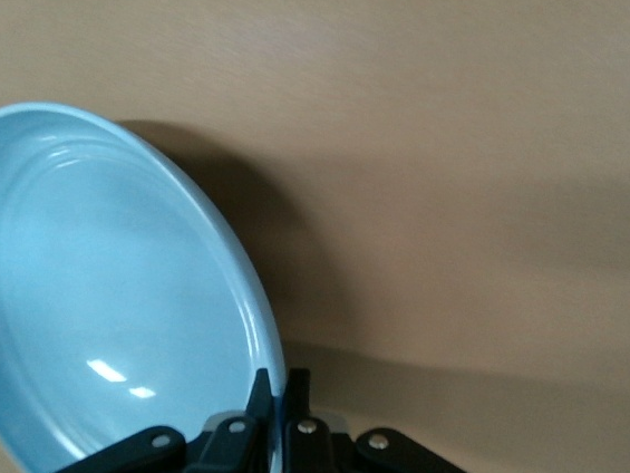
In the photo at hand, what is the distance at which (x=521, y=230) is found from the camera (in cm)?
14.0

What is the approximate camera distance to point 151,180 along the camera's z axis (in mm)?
161

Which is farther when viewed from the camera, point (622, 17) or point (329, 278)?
point (329, 278)

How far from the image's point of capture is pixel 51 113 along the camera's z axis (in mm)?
150

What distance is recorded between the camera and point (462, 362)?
0.515 ft

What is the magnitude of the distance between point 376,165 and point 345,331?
0.213 ft

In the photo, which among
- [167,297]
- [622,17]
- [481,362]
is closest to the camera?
[622,17]

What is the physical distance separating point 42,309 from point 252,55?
0.154 m

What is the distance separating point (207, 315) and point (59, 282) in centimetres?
8.0

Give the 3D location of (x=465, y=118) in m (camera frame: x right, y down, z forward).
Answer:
(0.048, -0.037, 0.136)

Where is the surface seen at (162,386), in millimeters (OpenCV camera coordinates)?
(-67, 66, 188)

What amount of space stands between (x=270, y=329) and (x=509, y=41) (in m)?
0.114

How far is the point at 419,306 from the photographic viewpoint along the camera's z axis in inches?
6.16

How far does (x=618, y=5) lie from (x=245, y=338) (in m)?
0.154

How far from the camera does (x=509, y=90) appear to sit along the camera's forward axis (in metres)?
0.131

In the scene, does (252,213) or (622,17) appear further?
(252,213)

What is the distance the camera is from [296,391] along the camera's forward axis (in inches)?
5.49

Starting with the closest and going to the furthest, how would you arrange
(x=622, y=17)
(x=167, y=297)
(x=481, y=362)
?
(x=622, y=17), (x=481, y=362), (x=167, y=297)

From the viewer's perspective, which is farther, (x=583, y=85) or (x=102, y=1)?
(x=102, y=1)

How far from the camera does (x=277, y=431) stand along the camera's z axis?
0.134 metres

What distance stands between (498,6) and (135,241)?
0.152 metres

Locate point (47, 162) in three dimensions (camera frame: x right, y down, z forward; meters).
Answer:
(-0.109, -0.030, 0.175)

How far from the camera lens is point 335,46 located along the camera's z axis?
0.143 m
